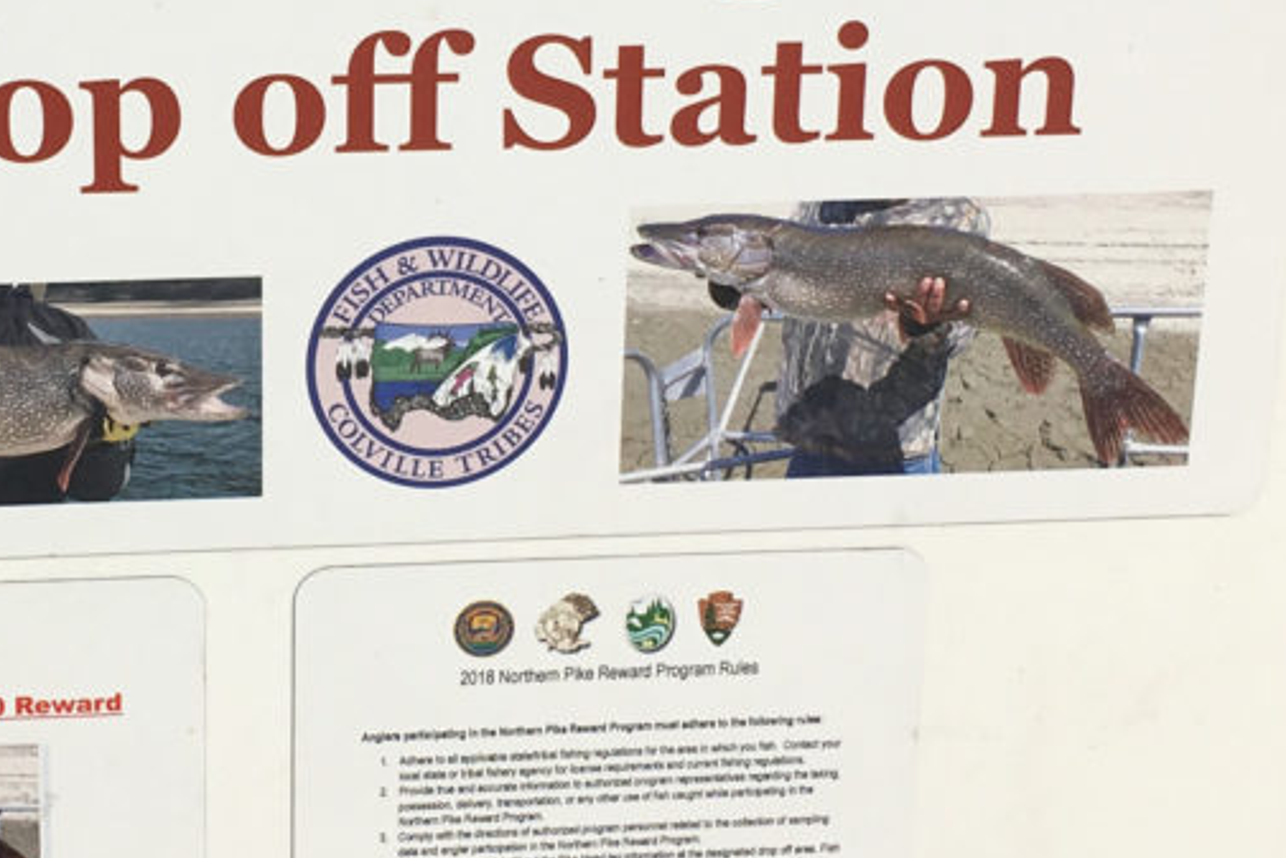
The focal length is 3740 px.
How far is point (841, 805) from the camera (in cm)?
128.6
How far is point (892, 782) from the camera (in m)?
1.285
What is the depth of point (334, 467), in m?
1.220
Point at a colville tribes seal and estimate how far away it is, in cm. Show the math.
Pixel: (439, 362)
Edges: (322, 426), (551, 296)
Apparent span = √((551 - 322)² + (426 - 296)²) = 263 px
Physical span ≈ 8.5 cm
Distance = focal length · physical span / apparent span = 3740 · 8.5 / 263 = 120.9 cm
